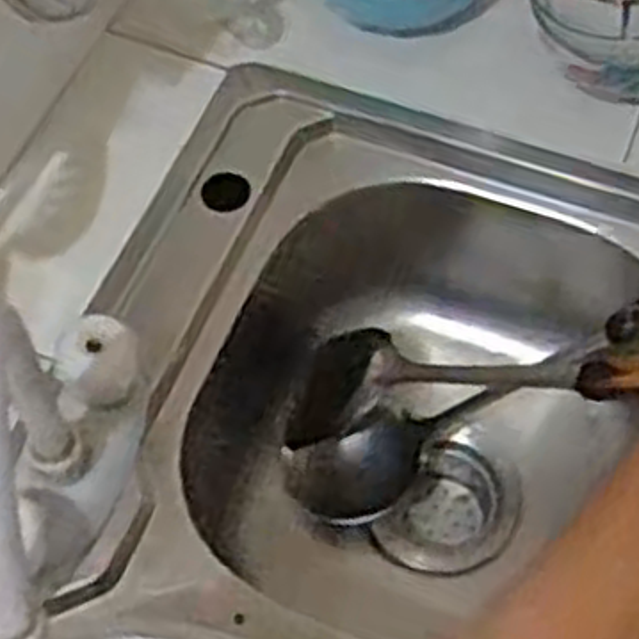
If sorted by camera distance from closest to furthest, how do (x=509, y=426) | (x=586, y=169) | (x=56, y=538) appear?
(x=56, y=538)
(x=586, y=169)
(x=509, y=426)

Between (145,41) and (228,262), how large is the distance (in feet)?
0.593

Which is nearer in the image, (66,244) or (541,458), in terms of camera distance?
(66,244)

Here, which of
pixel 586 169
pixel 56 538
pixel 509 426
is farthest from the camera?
pixel 509 426

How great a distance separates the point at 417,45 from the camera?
2.746ft

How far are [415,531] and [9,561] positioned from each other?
0.510 m

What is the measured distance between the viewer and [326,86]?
80.6 centimetres

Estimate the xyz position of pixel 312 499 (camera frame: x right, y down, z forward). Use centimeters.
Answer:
(-0.4, 11.9, 83.1)

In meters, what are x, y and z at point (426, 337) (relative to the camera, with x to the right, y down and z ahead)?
(0.077, 0.012, 0.881)

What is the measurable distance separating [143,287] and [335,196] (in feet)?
0.448

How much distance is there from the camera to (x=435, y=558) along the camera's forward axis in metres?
0.831

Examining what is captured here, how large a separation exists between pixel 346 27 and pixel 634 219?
0.784 ft

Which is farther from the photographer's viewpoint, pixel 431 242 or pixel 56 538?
pixel 431 242

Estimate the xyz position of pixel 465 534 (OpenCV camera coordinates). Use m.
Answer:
(0.106, 0.155, 0.893)

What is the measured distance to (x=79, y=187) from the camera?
78.7 centimetres

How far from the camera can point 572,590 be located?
0.496 meters

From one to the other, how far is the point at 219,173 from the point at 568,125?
0.850 feet

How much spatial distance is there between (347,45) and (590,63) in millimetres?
180

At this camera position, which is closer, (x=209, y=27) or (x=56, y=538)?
(x=56, y=538)

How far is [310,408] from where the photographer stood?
2.770 feet

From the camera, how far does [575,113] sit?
0.856m

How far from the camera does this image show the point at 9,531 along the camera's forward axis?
425 mm

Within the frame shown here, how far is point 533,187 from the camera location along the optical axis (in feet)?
2.508
